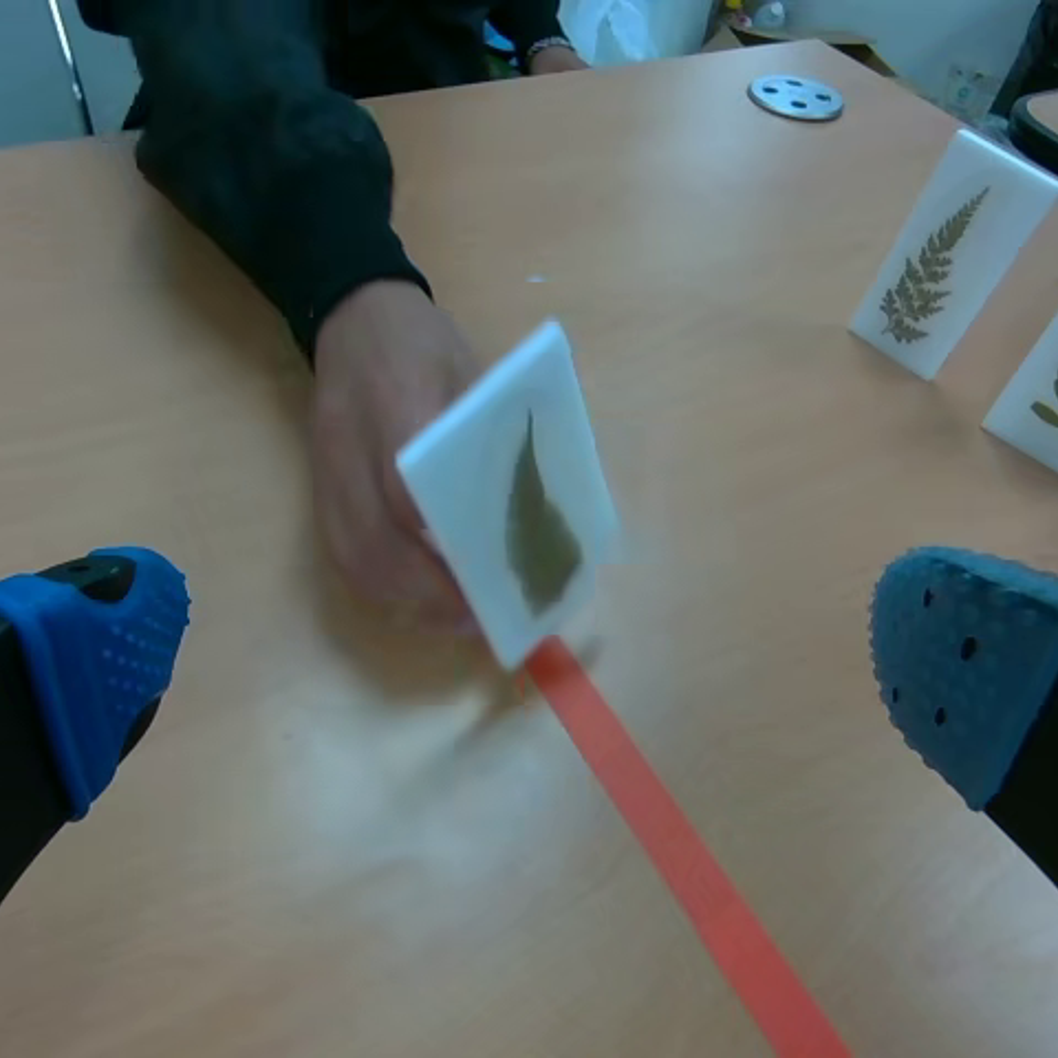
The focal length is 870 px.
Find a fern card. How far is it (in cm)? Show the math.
Location: (986, 199)
Edges: (892, 356), (1012, 155)
Size in the image = sqrt((1012 - 892)^2 + (356 - 155)^2) = 234 px
Real size: about 11.0 cm
Distance = focal length * real size / size in the image = 870 * 11.0 / 234 = 40.9 cm
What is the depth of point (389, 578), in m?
0.314
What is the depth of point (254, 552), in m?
0.353
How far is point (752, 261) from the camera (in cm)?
52.6
